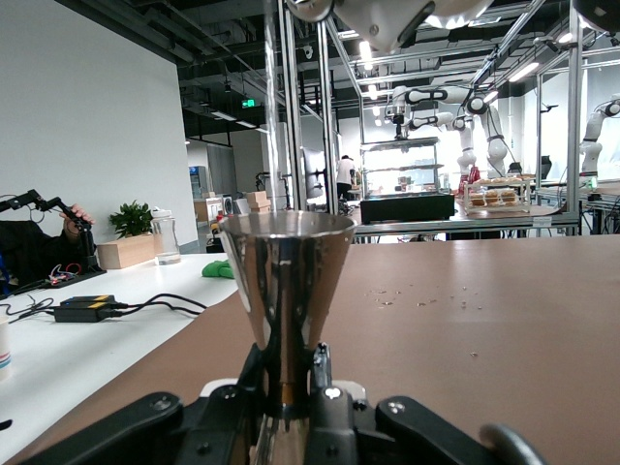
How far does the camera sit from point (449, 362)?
I'd estimate 48.2 centimetres.

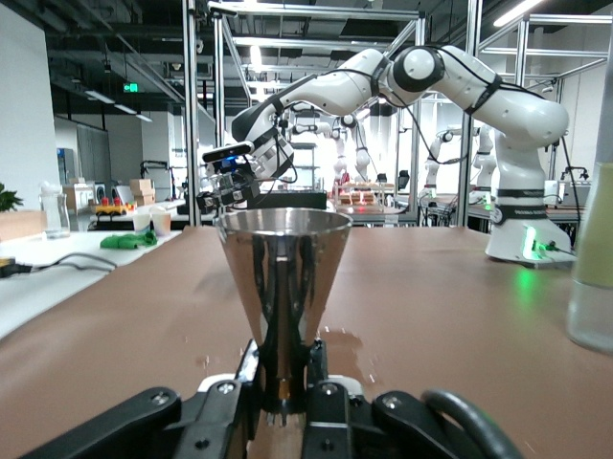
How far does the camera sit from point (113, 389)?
I'd estimate 37.5 centimetres.

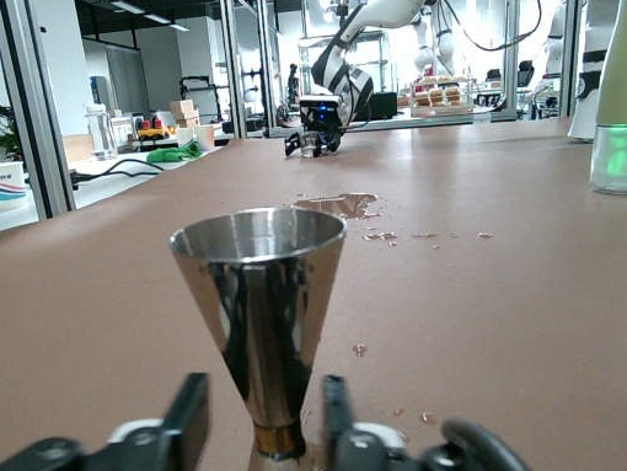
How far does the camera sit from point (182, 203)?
I'd estimate 76.4 centimetres.

